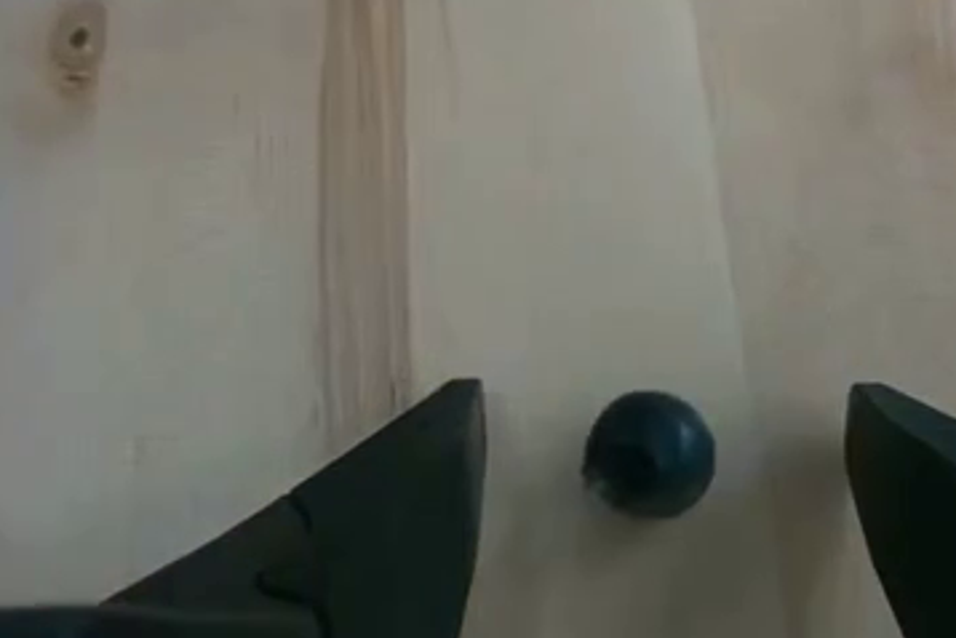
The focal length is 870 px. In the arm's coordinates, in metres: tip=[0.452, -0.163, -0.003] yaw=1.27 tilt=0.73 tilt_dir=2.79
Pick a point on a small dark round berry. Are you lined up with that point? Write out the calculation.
Small dark round berry: at (647, 452)
Going straight down, the gripper lands at: (689, 421)
Gap right in the picture ≈ -0.006 m
Gap up in the picture ≈ -0.005 m
Picture right, in the arm's axes = (cos(yaw), sin(yaw)) = (cos(1.27), sin(1.27)) = (0.296, 0.955)
Picture up, in the arm's axes = (-sin(yaw), cos(yaw)) = (-0.955, 0.296)
Move = gap right × picture right + gap up × picture up = -0.006 × (0.296, 0.955) + (-0.005) × (-0.955, 0.296) = (0.003, -0.007) m
Goal = tip + move = (0.452, -0.163) + (0.003, -0.007) = (0.455, -0.170) m
Length of the move = √(0.003² + (-0.007)²) = 0.008 m
Lined up (within 0.02 m)? 0.008 < 0.02, so yes
